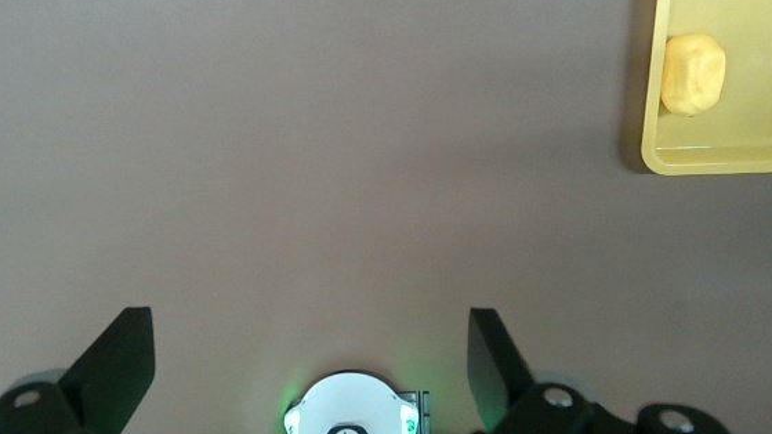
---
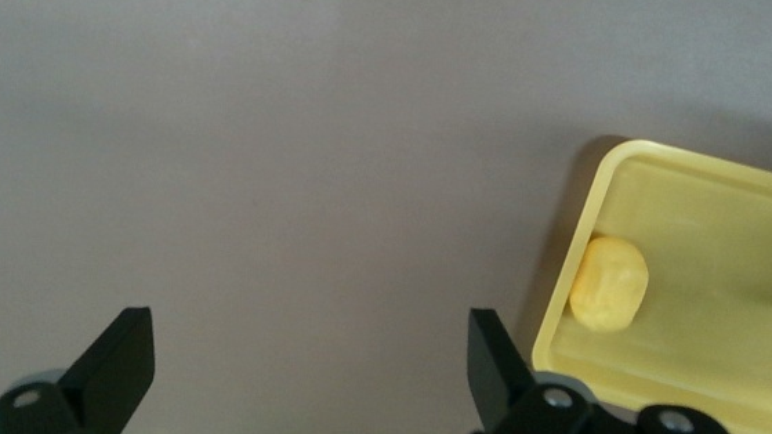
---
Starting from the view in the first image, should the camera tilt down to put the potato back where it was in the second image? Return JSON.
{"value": "no"}
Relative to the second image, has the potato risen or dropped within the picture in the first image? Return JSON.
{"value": "risen"}
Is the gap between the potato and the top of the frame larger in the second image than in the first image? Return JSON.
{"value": "yes"}
